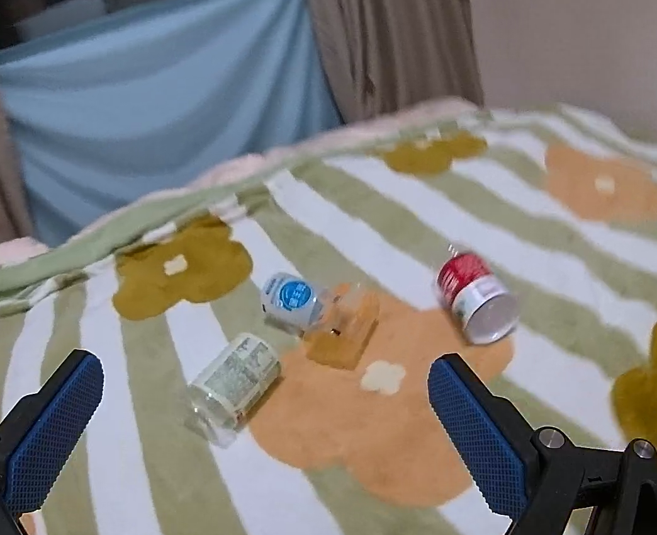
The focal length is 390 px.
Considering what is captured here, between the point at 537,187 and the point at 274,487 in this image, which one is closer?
the point at 274,487

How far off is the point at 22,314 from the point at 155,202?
0.37 metres

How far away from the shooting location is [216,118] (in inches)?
44.10

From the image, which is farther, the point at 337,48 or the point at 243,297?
the point at 337,48

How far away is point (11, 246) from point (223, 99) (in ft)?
2.53

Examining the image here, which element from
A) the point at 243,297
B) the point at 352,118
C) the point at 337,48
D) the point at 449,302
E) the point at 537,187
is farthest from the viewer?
the point at 352,118

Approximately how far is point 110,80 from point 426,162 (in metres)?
0.90

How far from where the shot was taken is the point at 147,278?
1.979 ft

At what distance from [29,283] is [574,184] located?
1041 mm

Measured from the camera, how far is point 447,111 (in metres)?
1.11

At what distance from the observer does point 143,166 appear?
105.5 centimetres

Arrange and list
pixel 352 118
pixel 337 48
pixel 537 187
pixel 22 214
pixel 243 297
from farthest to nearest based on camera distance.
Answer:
1. pixel 352 118
2. pixel 337 48
3. pixel 22 214
4. pixel 537 187
5. pixel 243 297

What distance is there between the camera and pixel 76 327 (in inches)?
19.99

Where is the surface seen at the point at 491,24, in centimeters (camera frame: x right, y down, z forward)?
(60.7, -81.7, 107.7)

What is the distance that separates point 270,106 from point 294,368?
101.7 cm

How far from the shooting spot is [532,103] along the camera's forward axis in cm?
111.4

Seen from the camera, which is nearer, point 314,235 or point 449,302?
point 449,302

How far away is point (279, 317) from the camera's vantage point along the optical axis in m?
0.46

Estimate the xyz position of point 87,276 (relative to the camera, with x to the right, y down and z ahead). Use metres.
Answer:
(-0.450, 0.022, 0.630)

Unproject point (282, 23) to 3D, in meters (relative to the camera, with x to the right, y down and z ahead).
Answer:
(-0.125, -0.806, 1.100)

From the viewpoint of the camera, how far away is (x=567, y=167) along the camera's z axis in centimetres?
63.2

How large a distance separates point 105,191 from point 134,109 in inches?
10.52

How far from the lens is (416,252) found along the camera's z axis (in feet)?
1.81
